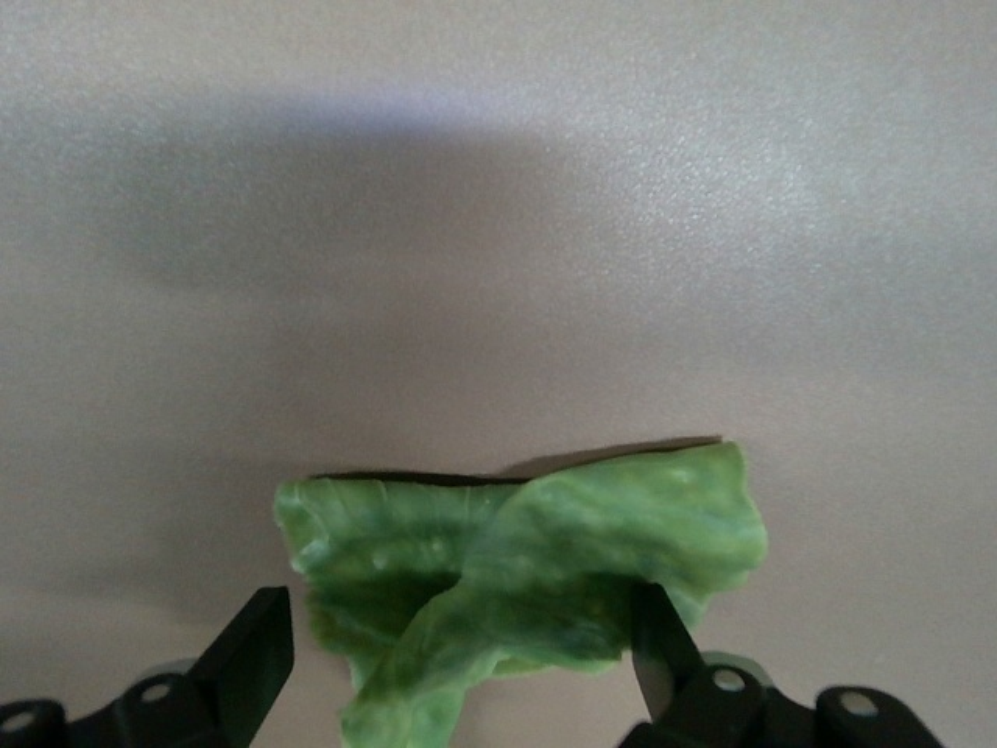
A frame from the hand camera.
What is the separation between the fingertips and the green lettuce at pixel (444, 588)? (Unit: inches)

0.7 in.

